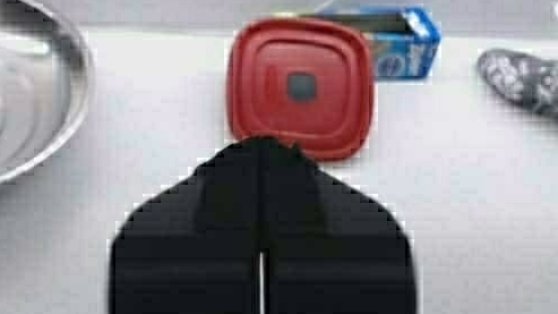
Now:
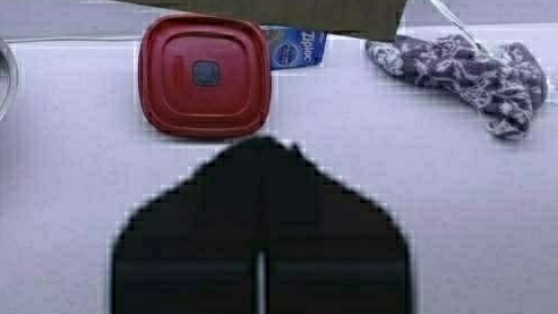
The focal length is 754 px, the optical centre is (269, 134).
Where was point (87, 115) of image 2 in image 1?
[167, 123]
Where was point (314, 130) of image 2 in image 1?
[416, 159]
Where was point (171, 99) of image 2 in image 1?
[261, 113]
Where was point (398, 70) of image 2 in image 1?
[516, 95]
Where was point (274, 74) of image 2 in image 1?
[375, 87]
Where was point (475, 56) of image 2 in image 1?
out of view
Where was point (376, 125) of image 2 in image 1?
[487, 158]
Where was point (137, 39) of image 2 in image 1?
[226, 35]
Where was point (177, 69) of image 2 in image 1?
[269, 80]
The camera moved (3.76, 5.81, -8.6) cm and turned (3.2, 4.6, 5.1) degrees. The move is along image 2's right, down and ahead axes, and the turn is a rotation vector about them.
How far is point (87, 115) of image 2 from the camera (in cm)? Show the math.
Match in image 1: (167, 123)
Lens distortion: small
Corrected for the turn = (167, 123) rotated by (-3.2, -4.6, -5.1) degrees = (106, 177)
Parallax in y = 177 − 115 = 62 px
Pixels from centre = 177 − 134 = 43 px
Depth = (focal length × move down − pixels from centre × move ahead) ÷ parallax = (754 × 5.81 − 43 × (-8.6)) ÷ 62 = (4380.74 − (-369.8)) ÷ 62 = 4750.54 ÷ 62 = 76.6 cm
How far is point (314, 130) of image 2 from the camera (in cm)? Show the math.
Match in image 1: (416, 159)
Lens distortion: small
Corrected for the turn = (416, 159) rotated by (-3.2, -4.6, -5.1) degrees = (358, 190)
Parallax in y = 190 − 130 = 60 px
Pixels from centre = 190 − 134 = 56 px
Depth = (focal length × move down − pixels from centre × move ahead) ÷ parallax = (754 × 5.81 − 56 × (-8.6)) ÷ 60 = (4380.74 − (-481.6)) ÷ 60 = 4862.34 ÷ 60 = 81.0 cm
